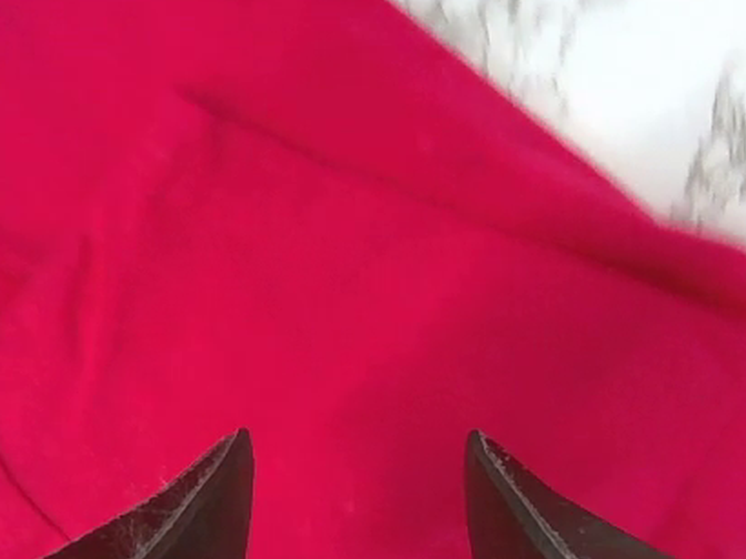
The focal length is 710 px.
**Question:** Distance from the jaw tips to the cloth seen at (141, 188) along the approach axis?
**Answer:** Approx. 8.2 cm.

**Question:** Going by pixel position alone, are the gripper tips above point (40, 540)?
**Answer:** Yes.

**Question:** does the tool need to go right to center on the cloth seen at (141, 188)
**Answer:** No.

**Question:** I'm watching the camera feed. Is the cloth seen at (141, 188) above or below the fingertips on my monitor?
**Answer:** Above.

